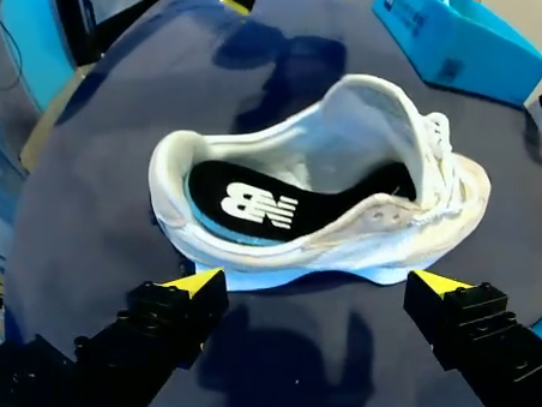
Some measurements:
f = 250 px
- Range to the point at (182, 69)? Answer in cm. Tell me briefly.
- That's 34.1 cm.
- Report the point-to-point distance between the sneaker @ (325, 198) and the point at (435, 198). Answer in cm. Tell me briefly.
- My estimate is 7.6 cm.
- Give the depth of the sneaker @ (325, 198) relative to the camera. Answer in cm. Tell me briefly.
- Looks like 17.4 cm.
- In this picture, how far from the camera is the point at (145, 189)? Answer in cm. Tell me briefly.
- Approximately 24.4 cm.
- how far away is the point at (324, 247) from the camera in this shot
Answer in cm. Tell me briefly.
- Its depth is about 12.5 cm.
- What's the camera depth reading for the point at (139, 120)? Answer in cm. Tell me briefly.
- The depth is 29.0 cm.
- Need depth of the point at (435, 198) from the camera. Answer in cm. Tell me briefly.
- Close to 13.1 cm.
